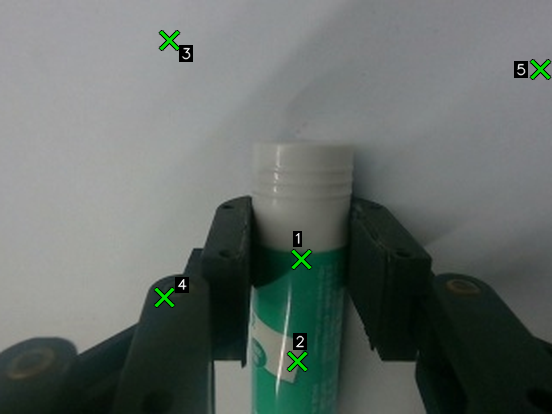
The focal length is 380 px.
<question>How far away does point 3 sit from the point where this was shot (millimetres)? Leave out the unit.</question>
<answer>119</answer>
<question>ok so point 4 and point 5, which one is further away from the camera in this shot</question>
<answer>point 5</answer>
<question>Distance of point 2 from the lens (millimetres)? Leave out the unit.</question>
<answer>93</answer>
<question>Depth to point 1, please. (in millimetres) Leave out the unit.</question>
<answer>89</answer>
